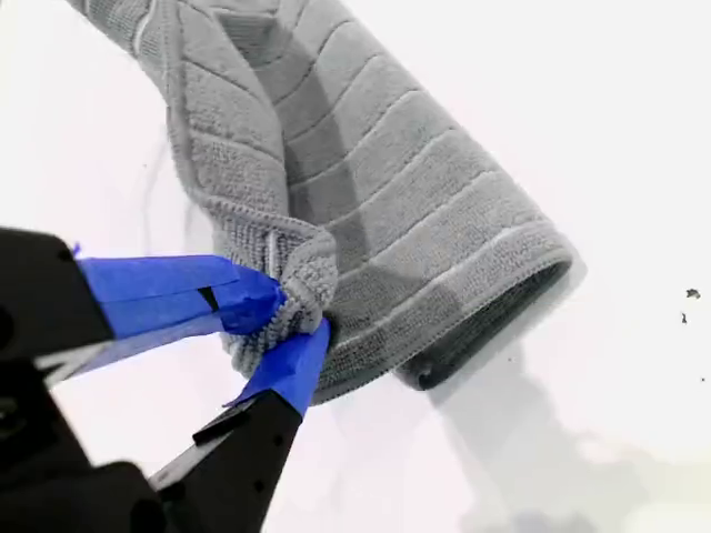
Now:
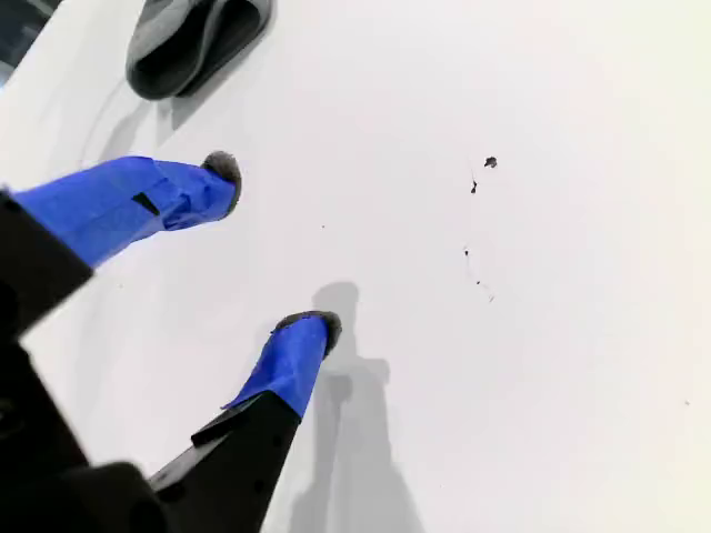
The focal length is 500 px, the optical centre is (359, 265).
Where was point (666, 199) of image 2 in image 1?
out of view
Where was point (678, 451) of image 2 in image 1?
out of view
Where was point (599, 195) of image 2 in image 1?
out of view
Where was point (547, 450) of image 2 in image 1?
out of view
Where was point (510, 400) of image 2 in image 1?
out of view
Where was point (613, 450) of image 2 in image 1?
out of view
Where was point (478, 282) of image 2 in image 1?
out of view
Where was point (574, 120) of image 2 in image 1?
out of view
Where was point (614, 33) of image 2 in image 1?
out of view
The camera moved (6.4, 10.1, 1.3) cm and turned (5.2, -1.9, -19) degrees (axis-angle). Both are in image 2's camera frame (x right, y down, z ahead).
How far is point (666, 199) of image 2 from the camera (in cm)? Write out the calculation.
Same point in image 1: out of view, so can't triangulate
Depth ≈ 11.2 cm
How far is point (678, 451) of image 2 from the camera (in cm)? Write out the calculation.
Same point in image 1: out of view, so can't triangulate
Depth ≈ 9.8 cm
